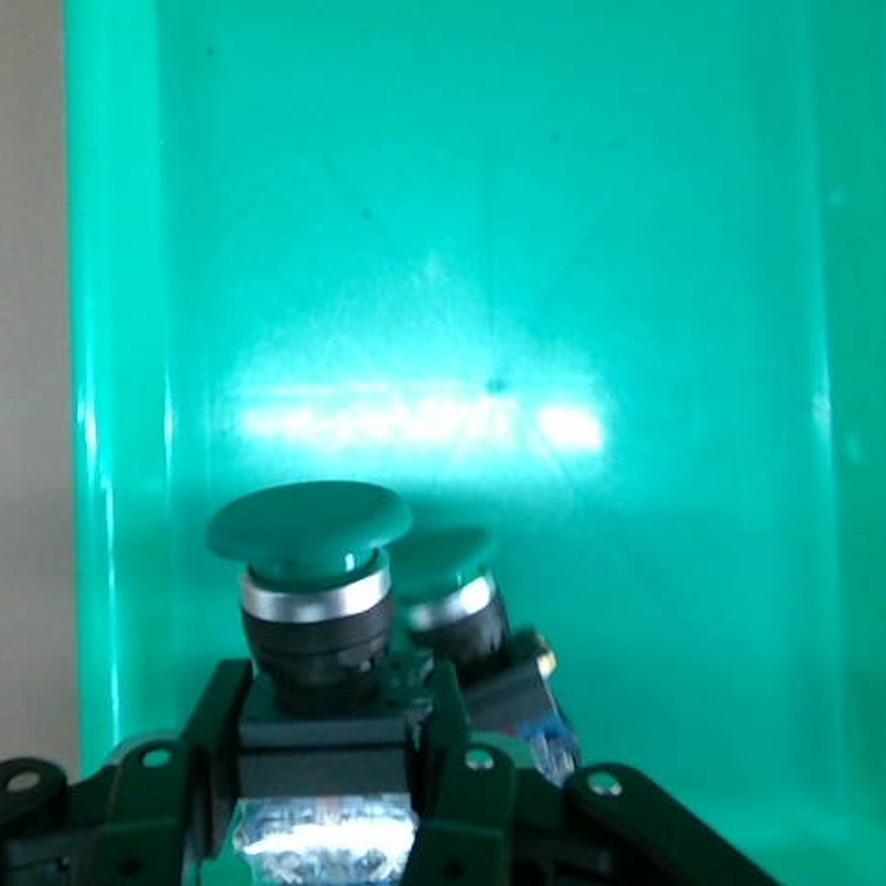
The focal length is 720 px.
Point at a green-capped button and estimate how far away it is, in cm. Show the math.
Pixel: (301, 536)
Edge pixels: (205, 536), (399, 536)
Size in the image = 399 - 205 = 194 px
True size: about 3.9 cm
Distance from the camera = focal length * true size / size in the image = 720 * 3.9 / 194 = 14.5 cm
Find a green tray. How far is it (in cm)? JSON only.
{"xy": [576, 275], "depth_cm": 22.7}
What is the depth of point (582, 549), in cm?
22.5
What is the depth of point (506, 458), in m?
0.226
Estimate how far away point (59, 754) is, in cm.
22.5
